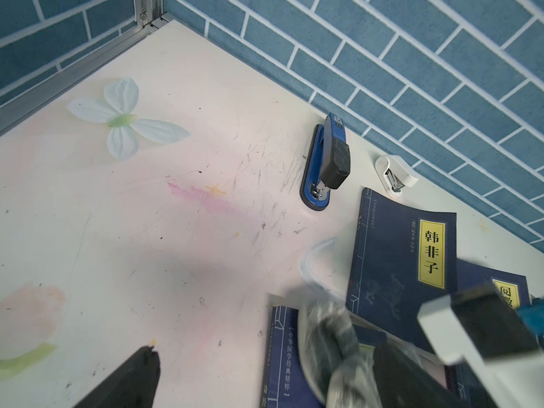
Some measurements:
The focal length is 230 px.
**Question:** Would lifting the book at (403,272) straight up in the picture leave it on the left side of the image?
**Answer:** no

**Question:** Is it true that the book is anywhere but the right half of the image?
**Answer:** no

